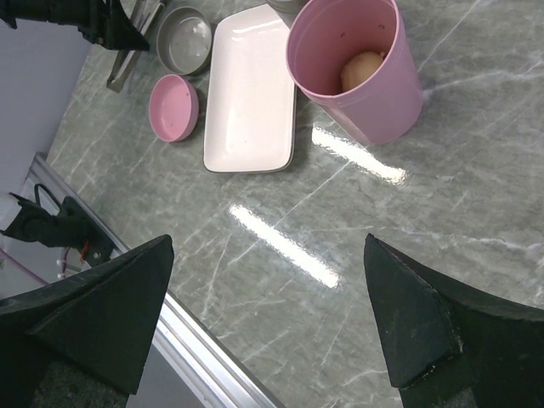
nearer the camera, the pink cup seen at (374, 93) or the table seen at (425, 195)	The pink cup.
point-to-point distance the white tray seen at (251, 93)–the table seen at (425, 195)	0.292 m.
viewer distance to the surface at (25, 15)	0.491 m.
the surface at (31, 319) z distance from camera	0.066 m.
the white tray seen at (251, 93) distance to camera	0.510 m.
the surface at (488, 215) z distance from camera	0.353 m.
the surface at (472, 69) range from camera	0.375 m.
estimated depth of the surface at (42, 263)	0.769 m.
